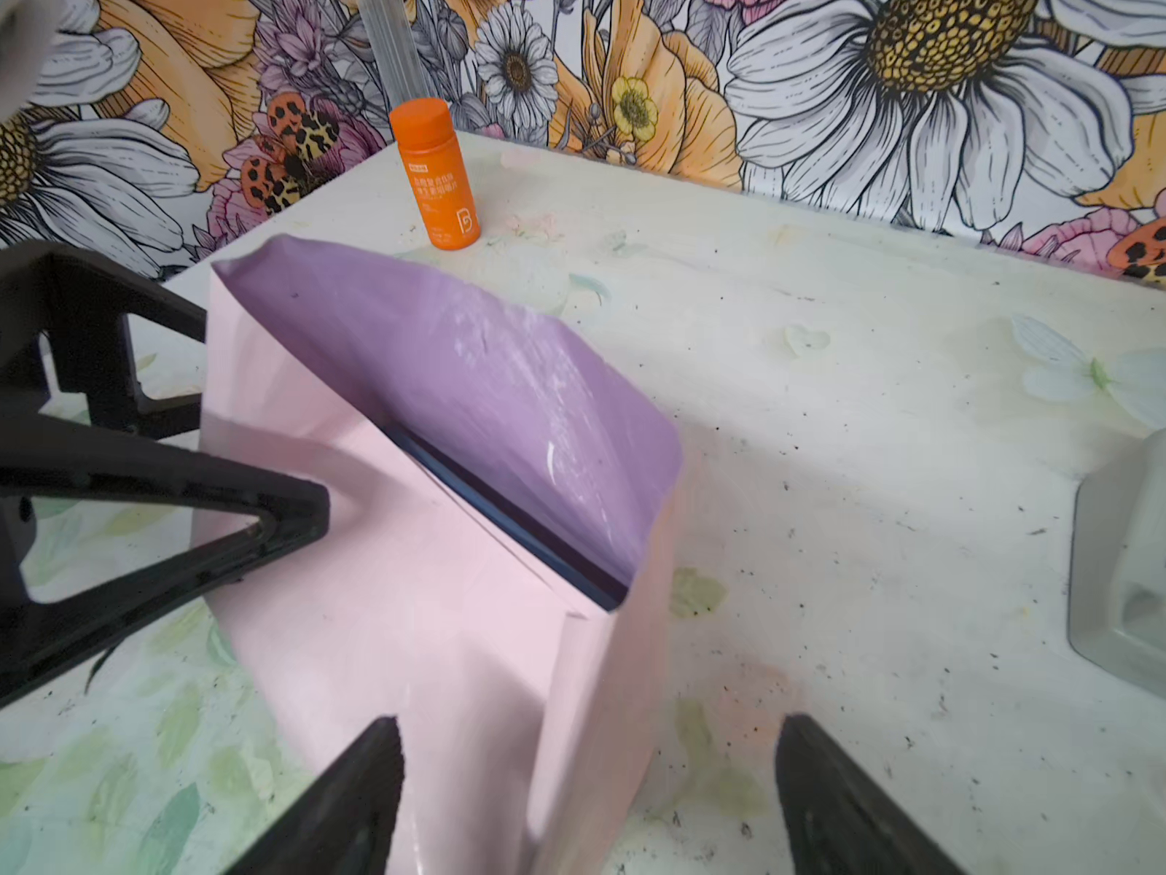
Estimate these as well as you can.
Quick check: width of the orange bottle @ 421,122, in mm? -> 49mm
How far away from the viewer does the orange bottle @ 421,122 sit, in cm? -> 41.1cm
